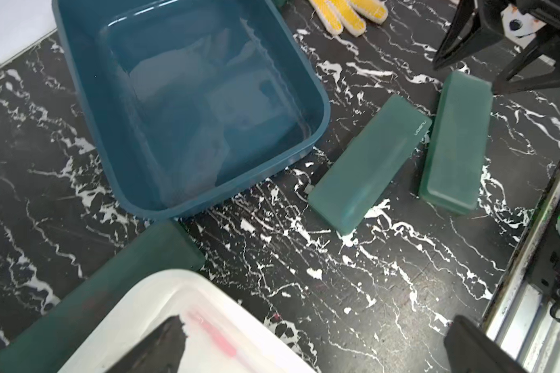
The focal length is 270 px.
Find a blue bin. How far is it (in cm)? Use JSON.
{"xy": [174, 13], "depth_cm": 42.4}
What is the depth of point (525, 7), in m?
0.179
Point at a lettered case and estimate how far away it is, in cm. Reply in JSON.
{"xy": [367, 168], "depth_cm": 35.2}
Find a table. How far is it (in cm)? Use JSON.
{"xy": [358, 278], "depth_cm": 33.1}
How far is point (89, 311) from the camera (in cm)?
28.2
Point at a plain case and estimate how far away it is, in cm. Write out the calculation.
Location: (454, 138)
Edges: (445, 208), (473, 76)
Span in pixels = sqrt((473 - 445)^2 + (208 - 76)^2) = 135 px
Actual span ≈ 19.7 cm
Distance = focal length * actual span / span in pixels = 270 * 19.7 / 135 = 39.4 cm
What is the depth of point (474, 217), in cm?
36.6
